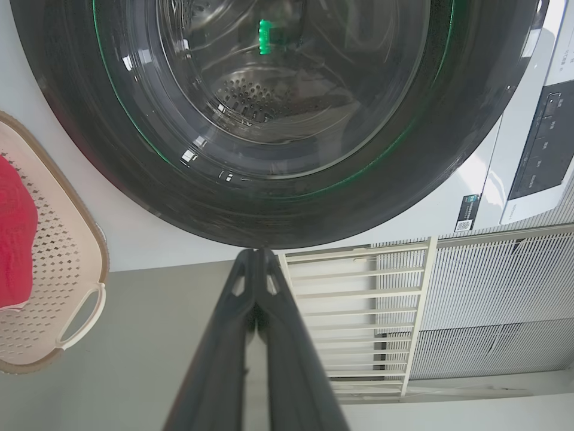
> The basket at <76, 240> or point <136, 74>: which one is nearer the camera?
A. the basket at <76, 240>
B. point <136, 74>
B.
> Please report the distance between the lens and point <112, 137>.
A. 74.0 cm
B. 33.8 cm
B.
> Point <329, 161> — depth?
A. 39.3 cm
B. 8.1 cm
C. 13.7 cm
D. 23.2 cm
A.
> how far away is point <121, 207> from the basket at <76, 240>
A. 10.2 cm
B. 18.5 cm
A.
> What's the distance to point <104, 108> from the camera position?
A. 85.8 cm
B. 32.2 cm
C. 52.6 cm
D. 140.1 cm
B.
> From where this photo was taken, how far away is point <121, 207>?
A. 191.8 cm
B. 41.1 cm
C. 88.8 cm
D. 414.4 cm
B.
